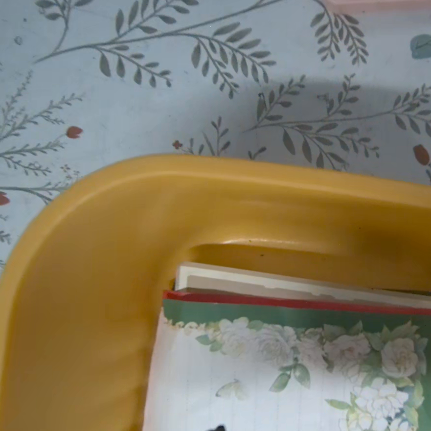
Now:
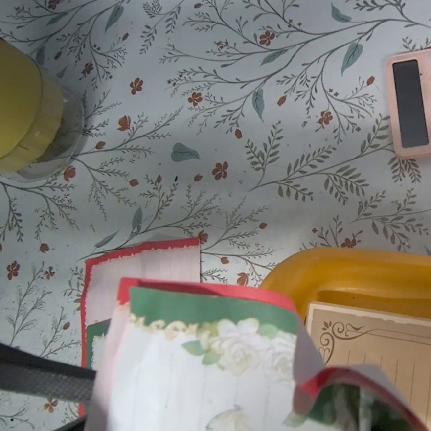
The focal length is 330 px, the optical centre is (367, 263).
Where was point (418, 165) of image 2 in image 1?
[363, 32]
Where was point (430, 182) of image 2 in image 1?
[383, 64]
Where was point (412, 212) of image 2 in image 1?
[353, 116]
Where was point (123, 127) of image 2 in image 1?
out of view
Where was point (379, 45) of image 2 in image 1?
out of view
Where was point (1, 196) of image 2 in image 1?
out of view
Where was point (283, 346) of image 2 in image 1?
moved
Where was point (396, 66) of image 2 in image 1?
out of view
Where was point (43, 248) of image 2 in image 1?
out of view
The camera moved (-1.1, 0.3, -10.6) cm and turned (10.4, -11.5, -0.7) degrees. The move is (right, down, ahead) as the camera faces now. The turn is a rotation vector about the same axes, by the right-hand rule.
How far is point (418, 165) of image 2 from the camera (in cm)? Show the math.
Same point in image 1: (363, 32)
Lens distortion: small, but non-square pixels can throw off triangulation
Depth by eye ~ 27.9 cm
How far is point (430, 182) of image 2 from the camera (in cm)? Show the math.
Same point in image 1: (383, 64)
Lens distortion: small, but non-square pixels can throw off triangulation
Depth by eye ~ 27.5 cm
